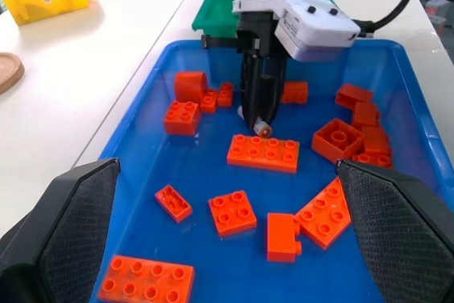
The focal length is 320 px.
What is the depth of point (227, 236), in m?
0.241
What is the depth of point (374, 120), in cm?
28.2
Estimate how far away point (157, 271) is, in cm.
21.8
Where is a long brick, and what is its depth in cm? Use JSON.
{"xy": [263, 152], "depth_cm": 28.3}
